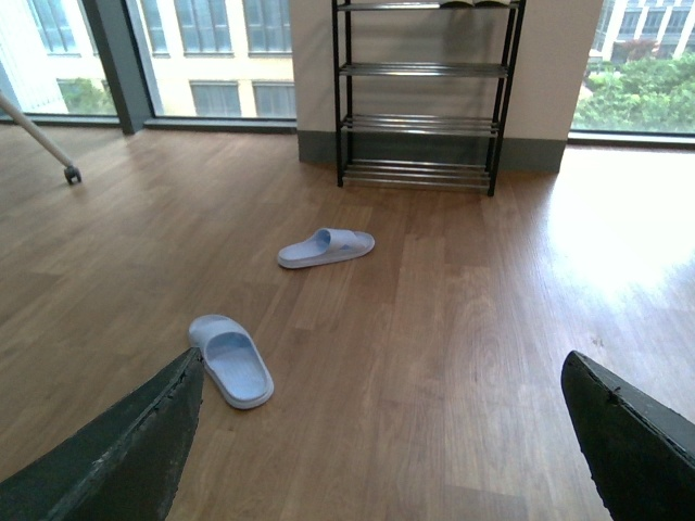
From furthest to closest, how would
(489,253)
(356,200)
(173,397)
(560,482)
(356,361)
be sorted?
(356,200) > (489,253) > (356,361) > (560,482) > (173,397)

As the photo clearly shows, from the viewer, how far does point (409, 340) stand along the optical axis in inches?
33.04

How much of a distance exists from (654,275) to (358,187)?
0.871 meters

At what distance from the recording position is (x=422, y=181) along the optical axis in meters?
1.480

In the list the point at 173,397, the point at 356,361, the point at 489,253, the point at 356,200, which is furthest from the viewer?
the point at 356,200

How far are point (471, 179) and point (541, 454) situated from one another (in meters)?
1.034

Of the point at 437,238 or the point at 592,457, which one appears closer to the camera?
the point at 592,457

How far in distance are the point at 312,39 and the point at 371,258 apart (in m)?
0.781

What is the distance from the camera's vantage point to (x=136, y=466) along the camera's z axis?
0.238 feet

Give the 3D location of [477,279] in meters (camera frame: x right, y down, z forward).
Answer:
(0.301, 0.032, 1.006)

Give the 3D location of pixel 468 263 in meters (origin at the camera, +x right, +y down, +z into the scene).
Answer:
(0.297, -0.006, 1.066)

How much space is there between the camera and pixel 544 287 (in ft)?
3.192

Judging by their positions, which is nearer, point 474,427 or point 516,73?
point 474,427

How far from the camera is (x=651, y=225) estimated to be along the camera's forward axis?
1207 millimetres

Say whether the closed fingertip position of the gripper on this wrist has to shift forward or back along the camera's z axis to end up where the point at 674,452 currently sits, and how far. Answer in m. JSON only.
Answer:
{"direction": "back", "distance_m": 0.032}

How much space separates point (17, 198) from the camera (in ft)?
4.720

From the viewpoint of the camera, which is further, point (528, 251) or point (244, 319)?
point (528, 251)

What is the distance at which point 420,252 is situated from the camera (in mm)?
1110

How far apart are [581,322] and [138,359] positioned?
0.872 meters

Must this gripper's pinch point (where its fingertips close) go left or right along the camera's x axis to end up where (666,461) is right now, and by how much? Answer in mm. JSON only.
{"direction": "right", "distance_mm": 44}

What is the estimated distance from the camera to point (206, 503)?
58.7cm

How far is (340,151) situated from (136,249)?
2.339 ft

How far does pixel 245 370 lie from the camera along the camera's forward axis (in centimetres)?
74.3

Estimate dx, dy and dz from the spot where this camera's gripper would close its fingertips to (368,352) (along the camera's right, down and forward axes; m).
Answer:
(0.031, 0.141, 0.716)

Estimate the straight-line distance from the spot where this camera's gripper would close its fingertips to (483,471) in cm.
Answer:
61.1

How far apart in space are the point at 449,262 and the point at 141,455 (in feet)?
3.394

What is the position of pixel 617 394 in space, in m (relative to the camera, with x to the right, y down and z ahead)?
(0.051, 0.025, 0.081)
